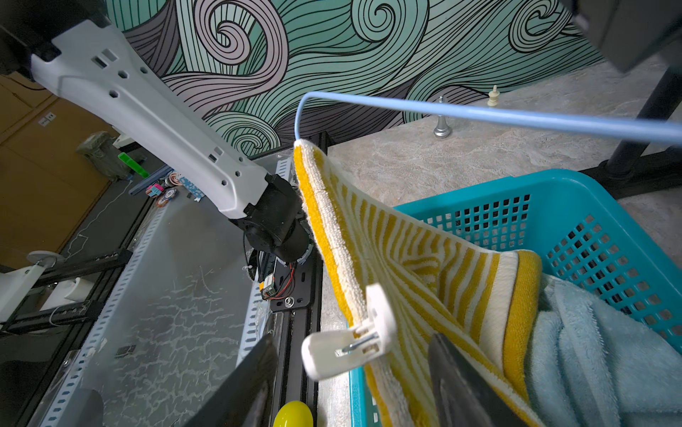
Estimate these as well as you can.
Q: The yellow-and-white striped towel near <460, 289>, relative to the gripper: left side or right side?
(A) left
(B) right
A: B
Q: Sideways distance, fingertips to the light-blue towel near <602, 368>?
(A) right 6.7 in
(B) left 6.7 in
A: A
Q: Before grasping, in my camera's picture, do I need to go up or down to point straight at the light-blue towel near <602, 368>?
(A) up
(B) down
A: B
Q: What distance is the yellow-and-white striped towel near <460, 289> from the camera at?
(A) 4.9 in
(B) 9.6 in
(C) 3.5 in
(D) 6.8 in
A: B
Q: Tool tip moves 0.8 in along its heading. Still short of the light-blue towel near <602, 368> afterwards?
(A) No
(B) Yes
A: B
